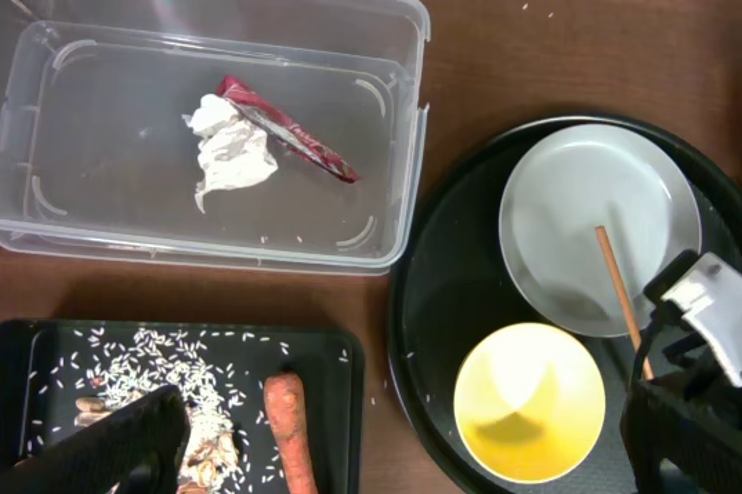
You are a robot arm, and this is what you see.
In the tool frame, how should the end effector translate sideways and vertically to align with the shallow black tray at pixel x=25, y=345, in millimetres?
Left by 292 millimetres, down by 143 millimetres.

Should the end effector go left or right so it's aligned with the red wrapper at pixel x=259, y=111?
Left.

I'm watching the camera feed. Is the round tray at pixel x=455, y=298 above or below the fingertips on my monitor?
Above.

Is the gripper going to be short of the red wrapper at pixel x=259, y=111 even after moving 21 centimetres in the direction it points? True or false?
True.

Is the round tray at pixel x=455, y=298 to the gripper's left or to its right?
Right.

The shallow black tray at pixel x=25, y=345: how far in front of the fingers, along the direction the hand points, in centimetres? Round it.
Approximately 20 centimetres.

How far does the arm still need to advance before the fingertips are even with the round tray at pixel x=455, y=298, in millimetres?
Approximately 260 millimetres.

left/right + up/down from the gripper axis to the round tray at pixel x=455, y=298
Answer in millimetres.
Right by 41 millimetres, down by 138 millimetres.

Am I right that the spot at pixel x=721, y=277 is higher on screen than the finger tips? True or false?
True.

